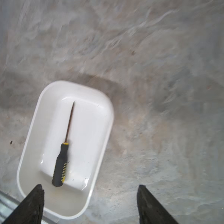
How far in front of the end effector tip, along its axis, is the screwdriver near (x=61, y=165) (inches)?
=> approximately 6.0 in
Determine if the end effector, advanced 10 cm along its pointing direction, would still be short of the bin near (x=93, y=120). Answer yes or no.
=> yes
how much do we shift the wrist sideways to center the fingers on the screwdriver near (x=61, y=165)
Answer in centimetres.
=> left by 8.1 cm
